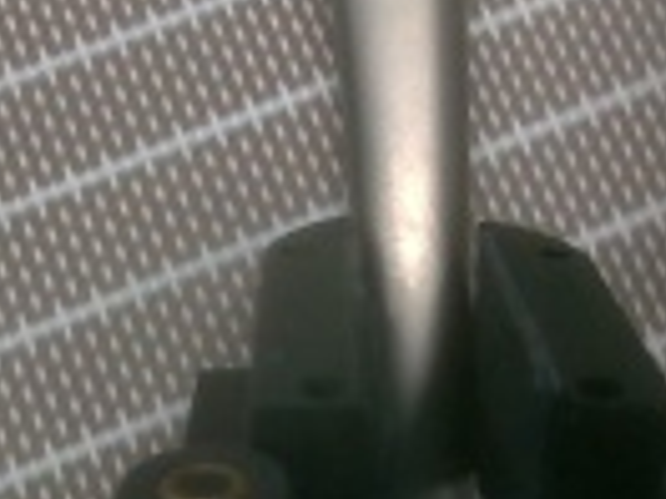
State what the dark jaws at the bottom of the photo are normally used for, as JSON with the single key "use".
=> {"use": "holding objects"}
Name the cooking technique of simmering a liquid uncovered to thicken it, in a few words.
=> Reducing, or reduction
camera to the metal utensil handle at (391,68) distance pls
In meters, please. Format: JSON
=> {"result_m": 0.099}
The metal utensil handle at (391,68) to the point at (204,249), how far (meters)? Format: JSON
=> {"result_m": 0.027}
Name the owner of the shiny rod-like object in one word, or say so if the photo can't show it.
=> Unknown
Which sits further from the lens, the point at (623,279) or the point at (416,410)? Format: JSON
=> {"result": "point at (623,279)"}
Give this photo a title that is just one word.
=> Grasp
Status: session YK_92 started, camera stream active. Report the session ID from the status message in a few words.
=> Session YK_92
